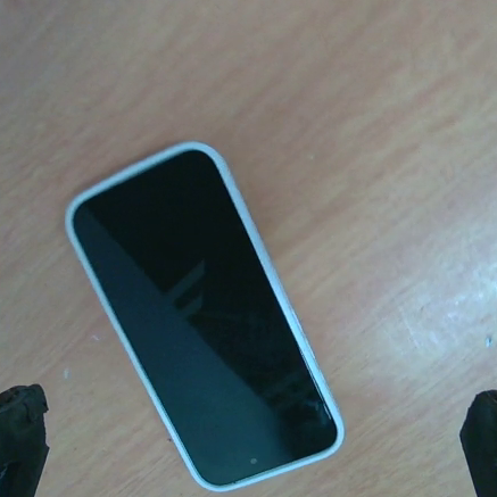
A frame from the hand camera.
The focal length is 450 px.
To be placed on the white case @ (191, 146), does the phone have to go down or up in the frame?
up
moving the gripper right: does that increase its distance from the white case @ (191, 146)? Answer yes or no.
yes
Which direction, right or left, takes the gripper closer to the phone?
left
